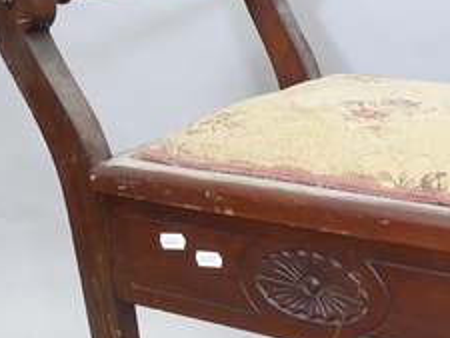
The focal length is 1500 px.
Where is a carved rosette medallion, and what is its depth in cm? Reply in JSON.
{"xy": [313, 287], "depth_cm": 120.4}
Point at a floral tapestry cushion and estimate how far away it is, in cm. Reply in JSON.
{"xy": [421, 141], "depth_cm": 117.7}
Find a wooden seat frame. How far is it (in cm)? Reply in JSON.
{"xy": [425, 271], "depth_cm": 114.8}
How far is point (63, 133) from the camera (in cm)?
125.4
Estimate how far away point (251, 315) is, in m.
1.260
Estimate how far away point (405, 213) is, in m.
1.129
